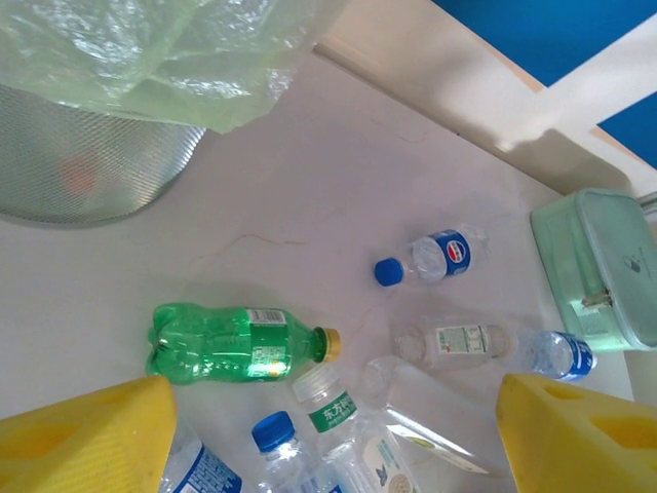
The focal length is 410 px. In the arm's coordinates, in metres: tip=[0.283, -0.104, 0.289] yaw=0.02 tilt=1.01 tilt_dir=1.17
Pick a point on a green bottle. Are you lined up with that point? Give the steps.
Green bottle: at (238, 343)
Where the gripper would land if lowered straight down: (145, 423)
Gap right in the image ≈ 0.048 m
Gap up in the image ≈ 0.054 m
Image right, in the arm's axes = (cos(yaw), sin(yaw)) = (cos(0.02), sin(0.02)) = (1.000, 0.020)
Image up, in the arm's axes = (-sin(yaw), cos(yaw)) = (-0.020, 1.000)
Move = gap right × image right + gap up × image up = 0.048 × (1.000, 0.020) + 0.054 × (-0.020, 1.000) = (0.047, 0.055) m
New position = tip + move = (0.283, -0.104) + (0.047, 0.055) = (0.330, -0.049) m
Distance to move = √(0.047² + 0.055²) = 0.072 m
Lined up (within 0.02 m)? 0.072 ≥ 0.02, so no
